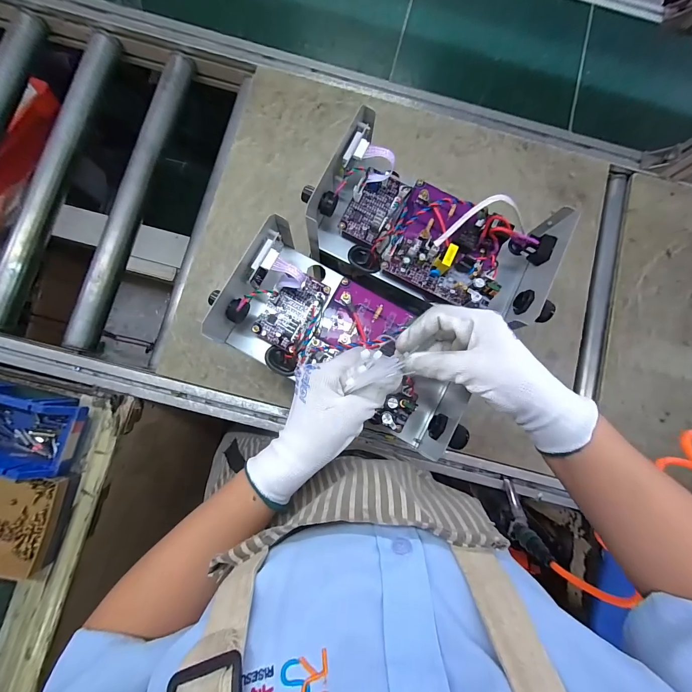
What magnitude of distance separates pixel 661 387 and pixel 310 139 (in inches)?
30.76

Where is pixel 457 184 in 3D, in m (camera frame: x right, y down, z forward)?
(0.208, -0.302, 0.600)

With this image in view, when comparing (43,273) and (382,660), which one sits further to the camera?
(43,273)

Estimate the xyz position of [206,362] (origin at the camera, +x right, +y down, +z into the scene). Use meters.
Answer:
(-0.233, 0.027, 0.536)

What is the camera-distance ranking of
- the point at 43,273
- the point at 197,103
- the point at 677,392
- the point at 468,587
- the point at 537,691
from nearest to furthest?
the point at 537,691, the point at 468,587, the point at 677,392, the point at 43,273, the point at 197,103

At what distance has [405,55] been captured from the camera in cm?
63.6

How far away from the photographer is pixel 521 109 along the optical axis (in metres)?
0.635

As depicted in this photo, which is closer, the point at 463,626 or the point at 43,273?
the point at 463,626

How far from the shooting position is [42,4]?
0.645 meters

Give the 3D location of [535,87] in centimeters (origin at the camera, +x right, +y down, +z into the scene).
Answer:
(38.1, -51.9, 64.5)

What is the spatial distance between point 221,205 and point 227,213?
2.0 centimetres

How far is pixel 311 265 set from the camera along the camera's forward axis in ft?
1.370

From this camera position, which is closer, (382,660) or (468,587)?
(382,660)

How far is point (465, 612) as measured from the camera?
182 millimetres

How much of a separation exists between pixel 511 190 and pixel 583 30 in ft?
1.354

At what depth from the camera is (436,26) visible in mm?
645

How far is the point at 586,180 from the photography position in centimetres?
60.9

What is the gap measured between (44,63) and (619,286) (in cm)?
188.9

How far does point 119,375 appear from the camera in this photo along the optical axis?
538 mm

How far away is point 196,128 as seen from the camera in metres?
1.454

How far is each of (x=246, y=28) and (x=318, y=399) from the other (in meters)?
0.790

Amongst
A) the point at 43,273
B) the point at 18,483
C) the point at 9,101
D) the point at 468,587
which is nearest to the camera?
the point at 468,587

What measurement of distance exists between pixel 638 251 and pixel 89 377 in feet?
3.330
